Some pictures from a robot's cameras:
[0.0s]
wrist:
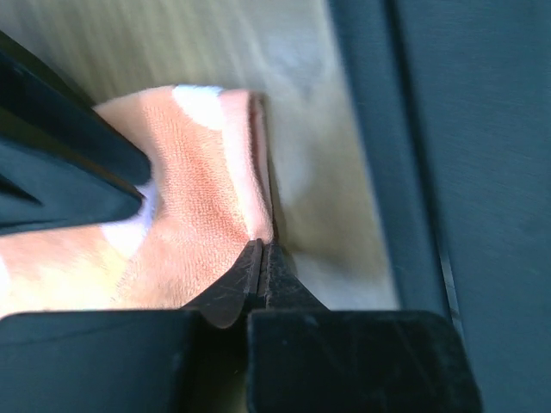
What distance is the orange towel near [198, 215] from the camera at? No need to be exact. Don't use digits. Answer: Sixteen centimetres.
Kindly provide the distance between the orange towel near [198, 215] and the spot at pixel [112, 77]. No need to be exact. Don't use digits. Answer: Eight centimetres.
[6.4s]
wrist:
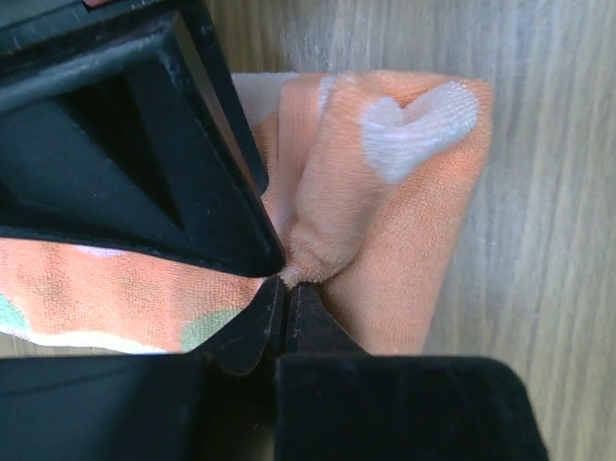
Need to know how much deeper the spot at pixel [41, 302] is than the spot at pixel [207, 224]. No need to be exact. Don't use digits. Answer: Ten centimetres.
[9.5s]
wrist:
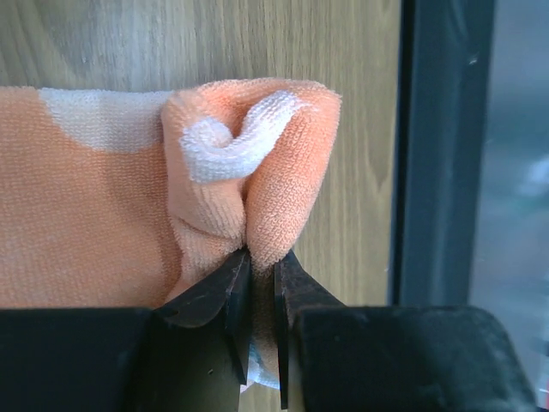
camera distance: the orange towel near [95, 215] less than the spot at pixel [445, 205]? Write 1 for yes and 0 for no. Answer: 1
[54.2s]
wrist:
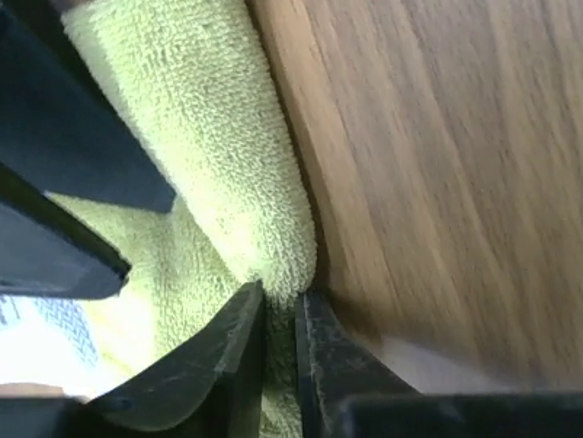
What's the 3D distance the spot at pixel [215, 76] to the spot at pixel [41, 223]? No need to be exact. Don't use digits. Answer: Five centimetres.
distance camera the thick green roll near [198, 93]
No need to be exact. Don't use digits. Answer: Thirteen centimetres.
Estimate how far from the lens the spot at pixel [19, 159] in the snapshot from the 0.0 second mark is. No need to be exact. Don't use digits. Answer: Eleven centimetres.
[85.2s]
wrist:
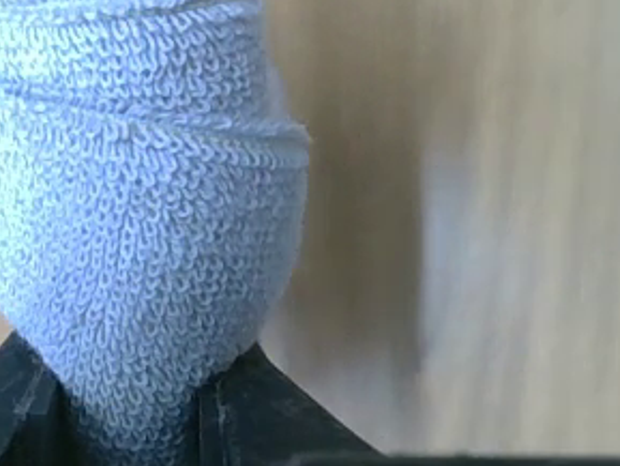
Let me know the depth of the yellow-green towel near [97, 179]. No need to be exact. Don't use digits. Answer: Nine centimetres.
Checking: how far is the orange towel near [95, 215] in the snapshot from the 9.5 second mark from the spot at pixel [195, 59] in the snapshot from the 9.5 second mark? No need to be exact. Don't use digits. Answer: Seven centimetres.
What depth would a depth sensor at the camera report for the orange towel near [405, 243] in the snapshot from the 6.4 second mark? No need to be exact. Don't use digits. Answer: Thirteen centimetres.
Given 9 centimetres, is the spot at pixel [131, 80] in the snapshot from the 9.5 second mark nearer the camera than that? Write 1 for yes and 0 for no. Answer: 0
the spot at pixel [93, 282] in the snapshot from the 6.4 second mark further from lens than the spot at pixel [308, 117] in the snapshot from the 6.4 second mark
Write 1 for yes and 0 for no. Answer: 1
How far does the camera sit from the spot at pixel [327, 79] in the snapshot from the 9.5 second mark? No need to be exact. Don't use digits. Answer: Eighteen centimetres.
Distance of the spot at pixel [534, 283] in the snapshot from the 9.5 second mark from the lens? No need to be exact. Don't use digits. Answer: Fifty centimetres.
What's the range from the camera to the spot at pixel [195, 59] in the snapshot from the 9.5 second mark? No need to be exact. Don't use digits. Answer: Thirteen centimetres.
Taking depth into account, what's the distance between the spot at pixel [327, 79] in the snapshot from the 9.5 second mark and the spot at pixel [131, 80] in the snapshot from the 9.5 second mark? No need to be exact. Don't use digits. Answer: Ten centimetres.
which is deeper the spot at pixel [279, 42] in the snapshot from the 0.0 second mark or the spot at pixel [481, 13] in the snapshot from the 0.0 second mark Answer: The spot at pixel [279, 42] in the snapshot from the 0.0 second mark.
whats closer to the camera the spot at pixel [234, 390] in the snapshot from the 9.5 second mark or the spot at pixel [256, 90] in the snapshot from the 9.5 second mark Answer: The spot at pixel [234, 390] in the snapshot from the 9.5 second mark.
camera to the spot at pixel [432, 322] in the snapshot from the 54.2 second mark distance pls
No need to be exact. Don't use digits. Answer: Thirteen centimetres.
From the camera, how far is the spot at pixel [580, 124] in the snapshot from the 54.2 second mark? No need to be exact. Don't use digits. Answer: Ten centimetres.
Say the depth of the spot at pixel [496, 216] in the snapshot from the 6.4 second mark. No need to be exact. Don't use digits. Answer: Fifteen centimetres.
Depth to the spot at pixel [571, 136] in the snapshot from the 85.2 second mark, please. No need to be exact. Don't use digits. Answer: Nineteen centimetres.
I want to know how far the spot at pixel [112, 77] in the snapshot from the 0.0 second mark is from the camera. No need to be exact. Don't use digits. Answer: Sixteen centimetres.
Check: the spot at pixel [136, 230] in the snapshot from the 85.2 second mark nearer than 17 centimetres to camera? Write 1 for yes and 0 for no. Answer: 1
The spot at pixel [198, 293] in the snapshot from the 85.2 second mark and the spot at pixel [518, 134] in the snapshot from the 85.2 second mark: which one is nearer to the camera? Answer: The spot at pixel [198, 293] in the snapshot from the 85.2 second mark.
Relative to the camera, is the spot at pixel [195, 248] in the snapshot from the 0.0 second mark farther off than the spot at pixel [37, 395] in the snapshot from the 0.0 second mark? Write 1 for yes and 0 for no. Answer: 1
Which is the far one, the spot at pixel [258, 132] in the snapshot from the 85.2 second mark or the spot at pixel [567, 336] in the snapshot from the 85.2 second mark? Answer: The spot at pixel [567, 336] in the snapshot from the 85.2 second mark.
